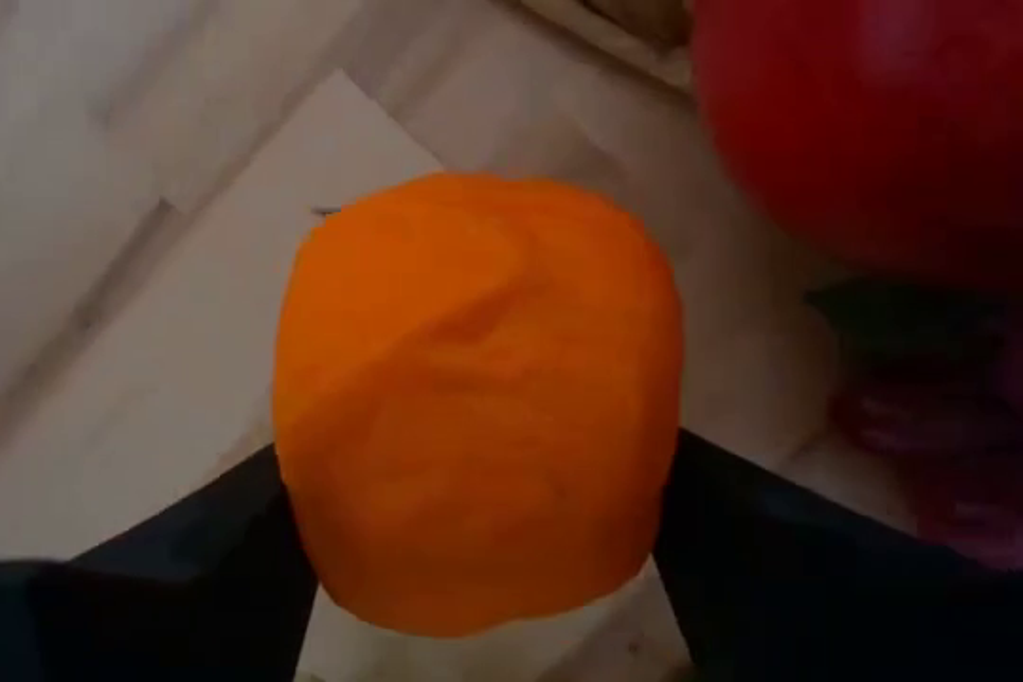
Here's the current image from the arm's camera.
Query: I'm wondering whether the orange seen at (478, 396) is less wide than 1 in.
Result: No.
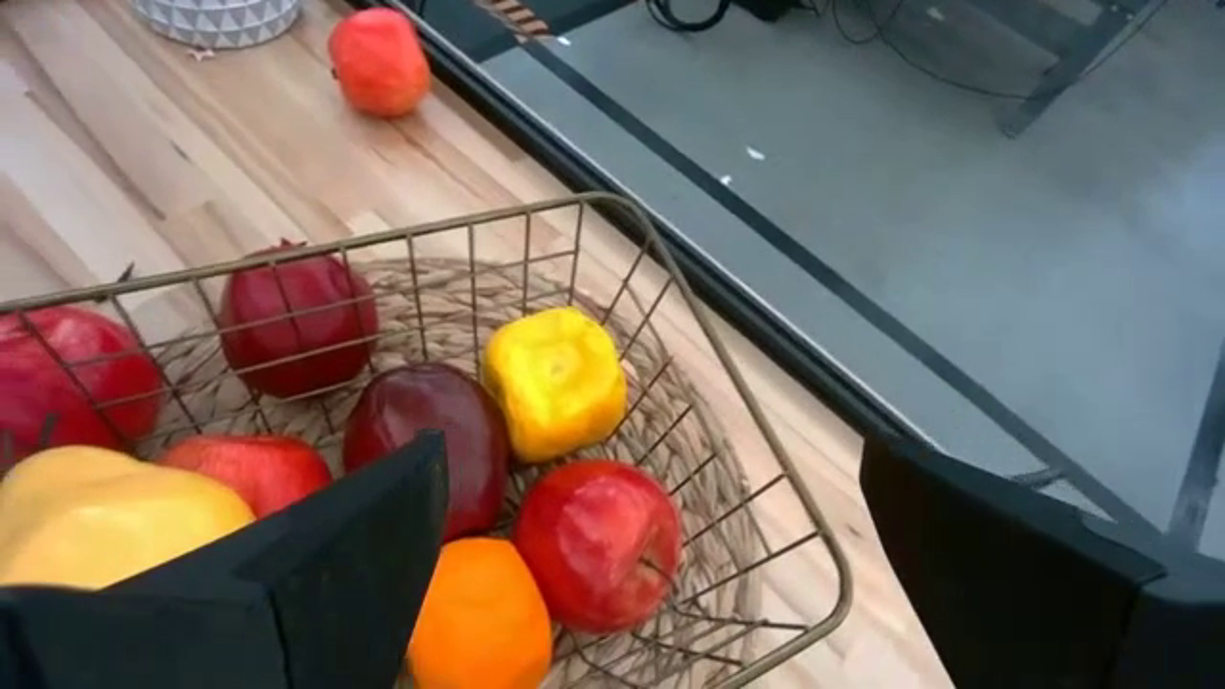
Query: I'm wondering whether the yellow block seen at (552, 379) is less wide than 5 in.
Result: Yes.
